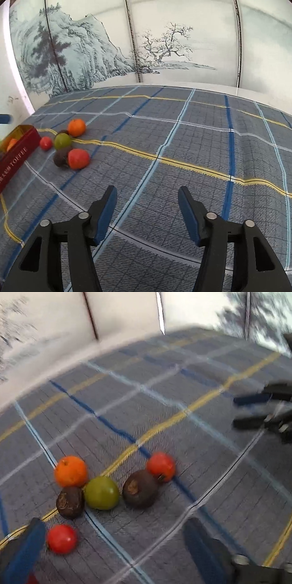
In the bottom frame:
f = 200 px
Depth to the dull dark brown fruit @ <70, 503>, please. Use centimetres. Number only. 18.8
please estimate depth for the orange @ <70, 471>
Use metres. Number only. 0.209
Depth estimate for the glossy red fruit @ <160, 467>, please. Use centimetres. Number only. 20.9
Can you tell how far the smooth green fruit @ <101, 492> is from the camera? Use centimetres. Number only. 18.6
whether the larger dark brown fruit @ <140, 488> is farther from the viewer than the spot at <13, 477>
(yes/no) no
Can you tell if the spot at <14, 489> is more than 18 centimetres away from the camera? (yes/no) yes
